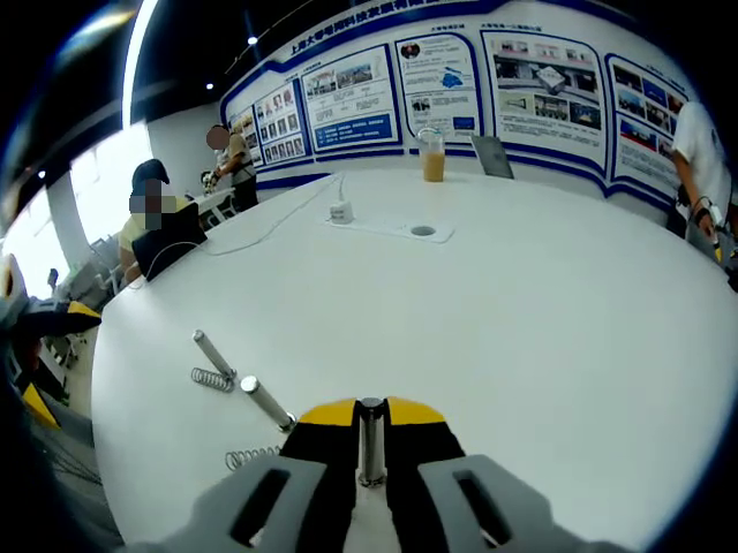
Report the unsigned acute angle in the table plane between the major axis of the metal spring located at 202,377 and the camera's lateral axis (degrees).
8 degrees
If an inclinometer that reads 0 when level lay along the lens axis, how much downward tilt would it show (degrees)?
33 degrees
